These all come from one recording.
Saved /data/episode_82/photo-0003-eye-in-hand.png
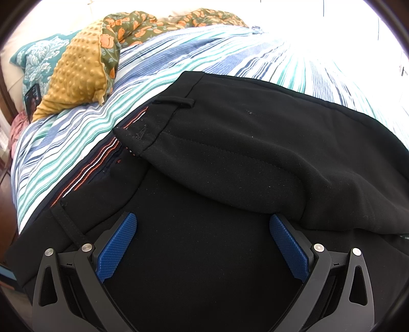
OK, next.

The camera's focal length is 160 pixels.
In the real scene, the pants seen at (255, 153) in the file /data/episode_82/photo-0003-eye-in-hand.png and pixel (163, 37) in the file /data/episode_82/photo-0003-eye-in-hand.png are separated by 44.2 cm, point to point.
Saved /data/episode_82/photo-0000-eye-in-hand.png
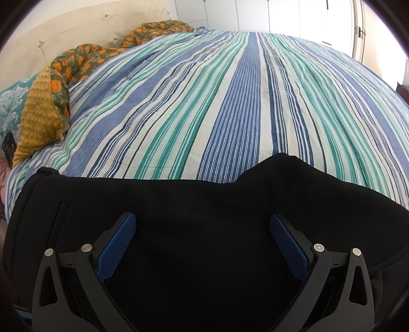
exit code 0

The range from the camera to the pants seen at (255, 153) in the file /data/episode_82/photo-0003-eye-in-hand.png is 10.8 cm.
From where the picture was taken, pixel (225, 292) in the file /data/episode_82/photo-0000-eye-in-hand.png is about 7.1 cm away.
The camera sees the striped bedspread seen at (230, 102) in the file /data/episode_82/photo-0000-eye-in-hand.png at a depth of 19.1 cm.
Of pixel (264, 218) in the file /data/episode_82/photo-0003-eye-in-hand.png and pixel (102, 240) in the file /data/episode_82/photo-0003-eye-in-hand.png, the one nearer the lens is pixel (102, 240) in the file /data/episode_82/photo-0003-eye-in-hand.png.
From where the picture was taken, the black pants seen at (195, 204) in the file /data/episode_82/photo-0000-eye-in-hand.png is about 11.0 cm away.
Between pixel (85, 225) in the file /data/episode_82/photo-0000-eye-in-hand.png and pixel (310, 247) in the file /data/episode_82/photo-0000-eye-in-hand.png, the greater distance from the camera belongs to pixel (85, 225) in the file /data/episode_82/photo-0000-eye-in-hand.png.
